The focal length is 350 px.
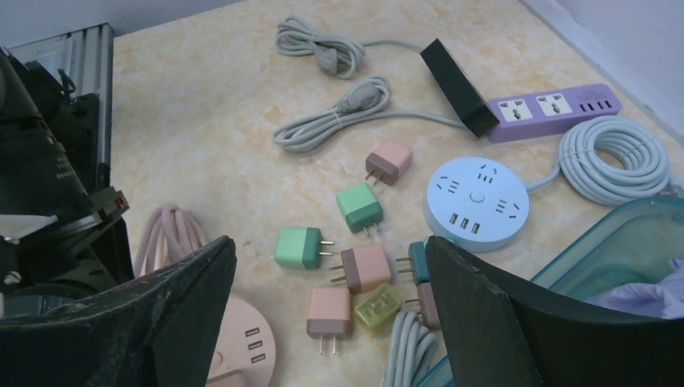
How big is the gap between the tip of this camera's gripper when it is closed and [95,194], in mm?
184

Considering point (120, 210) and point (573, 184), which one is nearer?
point (120, 210)

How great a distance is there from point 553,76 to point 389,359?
0.46 meters

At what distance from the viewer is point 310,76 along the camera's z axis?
54.4cm

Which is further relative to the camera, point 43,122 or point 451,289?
point 43,122

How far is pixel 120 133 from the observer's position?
0.52m

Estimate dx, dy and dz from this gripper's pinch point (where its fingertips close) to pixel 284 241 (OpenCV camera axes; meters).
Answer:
(-0.059, 0.029, 0.228)

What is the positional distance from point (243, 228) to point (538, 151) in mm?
376

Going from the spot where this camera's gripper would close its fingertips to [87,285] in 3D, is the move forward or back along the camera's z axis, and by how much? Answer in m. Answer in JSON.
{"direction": "forward", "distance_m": 0.078}

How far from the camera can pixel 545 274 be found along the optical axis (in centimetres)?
27.7

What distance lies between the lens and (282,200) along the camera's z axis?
434 mm

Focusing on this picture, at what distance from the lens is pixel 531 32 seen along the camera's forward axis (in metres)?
0.55

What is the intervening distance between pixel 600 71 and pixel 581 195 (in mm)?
226

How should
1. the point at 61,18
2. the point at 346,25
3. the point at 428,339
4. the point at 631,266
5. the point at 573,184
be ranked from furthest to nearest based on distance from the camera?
the point at 61,18, the point at 346,25, the point at 573,184, the point at 631,266, the point at 428,339

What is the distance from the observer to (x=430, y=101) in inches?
19.47

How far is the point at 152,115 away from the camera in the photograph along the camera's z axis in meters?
0.53

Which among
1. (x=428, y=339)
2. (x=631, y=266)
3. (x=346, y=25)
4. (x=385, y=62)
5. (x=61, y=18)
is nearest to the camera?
(x=428, y=339)

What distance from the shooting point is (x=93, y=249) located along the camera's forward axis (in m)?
0.25

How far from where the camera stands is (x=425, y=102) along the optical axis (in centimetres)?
49.4

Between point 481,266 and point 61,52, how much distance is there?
0.82 meters

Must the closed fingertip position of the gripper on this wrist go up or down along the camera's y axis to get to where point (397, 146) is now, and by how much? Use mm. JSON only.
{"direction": "up", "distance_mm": 81}

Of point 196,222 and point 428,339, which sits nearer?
point 428,339

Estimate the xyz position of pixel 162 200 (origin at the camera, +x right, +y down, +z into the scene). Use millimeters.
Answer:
(-234, 6, 451)

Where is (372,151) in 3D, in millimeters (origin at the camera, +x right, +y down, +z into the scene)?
(39, -59, 459)

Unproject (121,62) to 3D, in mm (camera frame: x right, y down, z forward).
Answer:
(-392, -237, 612)

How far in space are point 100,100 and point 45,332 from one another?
25.13 inches

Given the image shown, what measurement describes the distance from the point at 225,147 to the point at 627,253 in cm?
48.3
